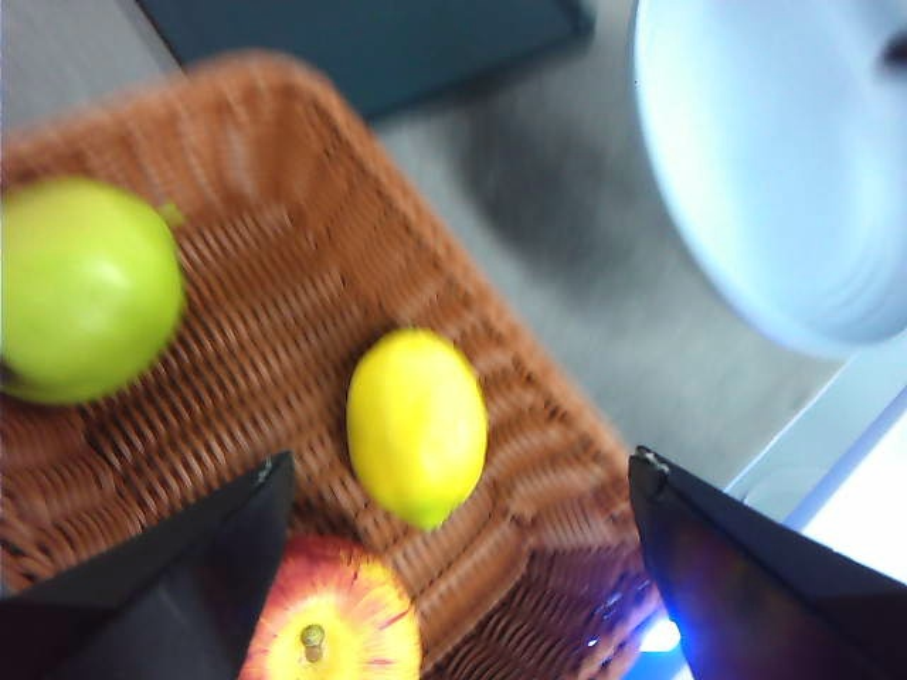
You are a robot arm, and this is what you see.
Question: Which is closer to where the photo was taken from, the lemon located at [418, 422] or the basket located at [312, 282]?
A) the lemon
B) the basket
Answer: A)

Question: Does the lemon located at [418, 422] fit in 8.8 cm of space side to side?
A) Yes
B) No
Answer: A)

